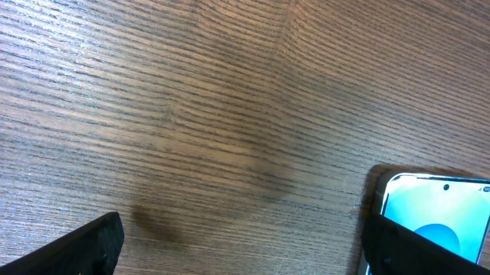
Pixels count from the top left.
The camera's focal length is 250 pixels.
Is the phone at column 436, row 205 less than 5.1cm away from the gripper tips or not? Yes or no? no
